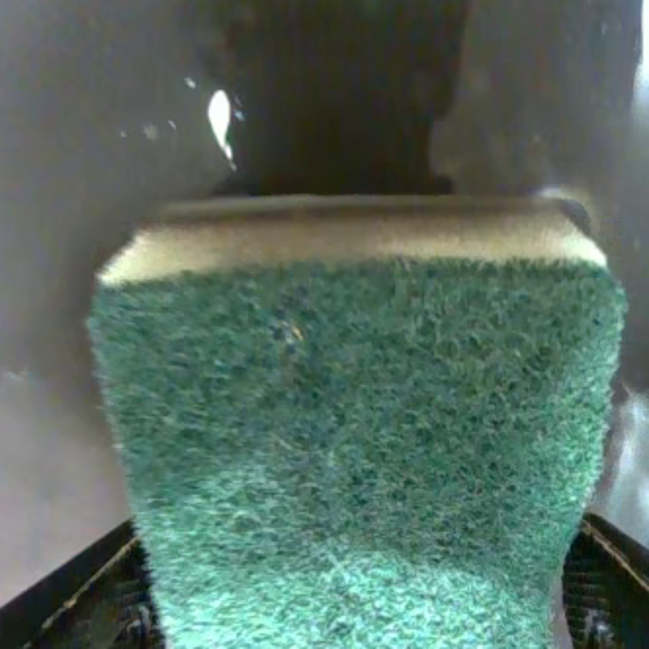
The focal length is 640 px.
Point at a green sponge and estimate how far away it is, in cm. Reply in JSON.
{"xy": [360, 403], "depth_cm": 7.1}
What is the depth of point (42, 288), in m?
0.092
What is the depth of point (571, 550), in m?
0.091
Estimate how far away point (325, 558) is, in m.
0.079
